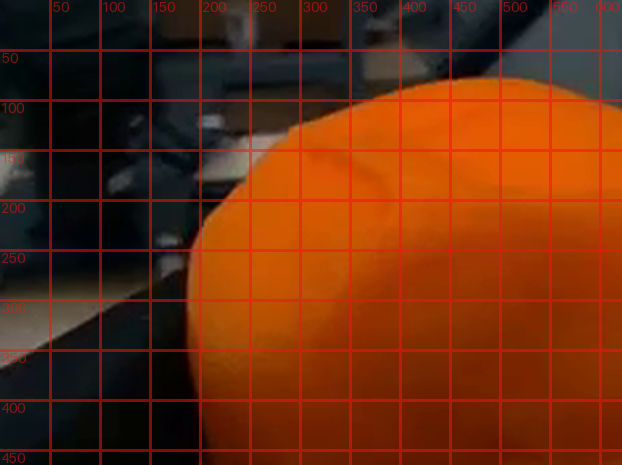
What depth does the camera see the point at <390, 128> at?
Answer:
9.4 cm
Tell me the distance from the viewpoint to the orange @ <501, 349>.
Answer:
8.1 cm
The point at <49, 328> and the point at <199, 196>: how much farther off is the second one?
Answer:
7.6 cm
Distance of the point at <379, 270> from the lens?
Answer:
8.1 cm
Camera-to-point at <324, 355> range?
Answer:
8.4 cm
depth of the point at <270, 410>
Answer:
8.7 cm
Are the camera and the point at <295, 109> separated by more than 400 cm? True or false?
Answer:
false
